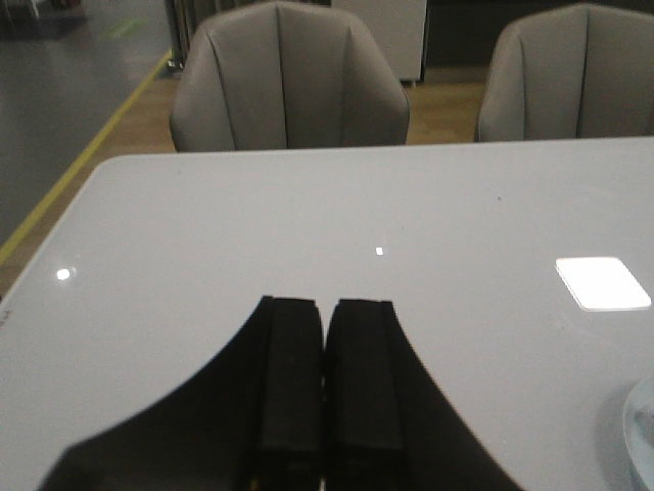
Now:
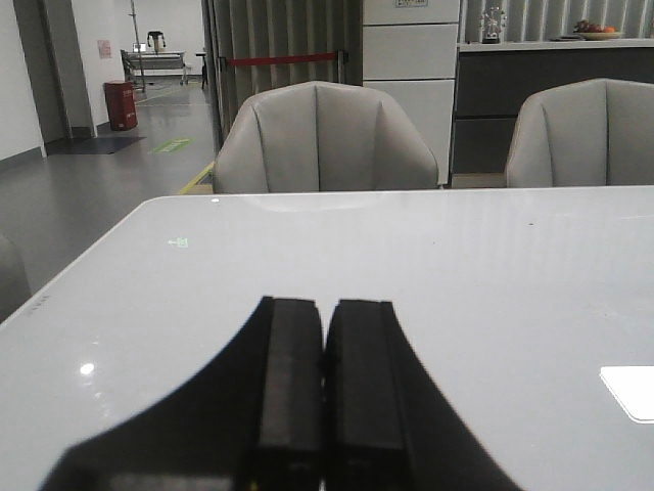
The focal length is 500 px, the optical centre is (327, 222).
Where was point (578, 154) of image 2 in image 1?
[553, 93]
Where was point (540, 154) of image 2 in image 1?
[514, 95]
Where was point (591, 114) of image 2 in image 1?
[570, 47]
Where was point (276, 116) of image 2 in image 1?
[235, 45]
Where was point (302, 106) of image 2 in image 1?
[264, 33]
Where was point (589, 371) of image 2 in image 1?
[540, 399]
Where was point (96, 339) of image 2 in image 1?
[65, 368]
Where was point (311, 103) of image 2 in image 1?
[273, 30]
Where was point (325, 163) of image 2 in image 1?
[291, 98]
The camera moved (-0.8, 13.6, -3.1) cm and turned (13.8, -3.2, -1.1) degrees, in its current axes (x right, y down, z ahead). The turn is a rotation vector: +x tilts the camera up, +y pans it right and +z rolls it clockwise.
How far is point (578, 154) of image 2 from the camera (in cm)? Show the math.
In image 1: (553, 93)
Lens distortion: small
With the camera's turn undone = (553, 93) rotated by (-13.8, 3.2, 1.1) degrees = (581, 219)
Shift in y = 219 - 154 = 65 px
Pixels from centre = 219 - 222 = -3 px
Depth = (focal length * move down - pixels from centre * move ahead) / shift = (500 * 13.6 - (-3) * (-3.1)) / 65 = (6800 - 9.3) / 65 = 6790.7 / 65 = 104.5 cm
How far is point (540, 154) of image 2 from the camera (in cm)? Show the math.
In image 1: (514, 95)
Lens distortion: small
With the camera's turn undone = (514, 95) rotated by (-13.8, 3.2, 1.1) degrees = (542, 220)
Shift in y = 220 - 154 = 66 px
Pixels from centre = 220 - 222 = -2 px
Depth = (focal length * move down - pixels from centre * move ahead) / shift = (500 * 13.6 - (-2) * (-3.1)) / 66 = (6800 - 6.2) / 66 = 6793.8 / 66 = 102.9 cm
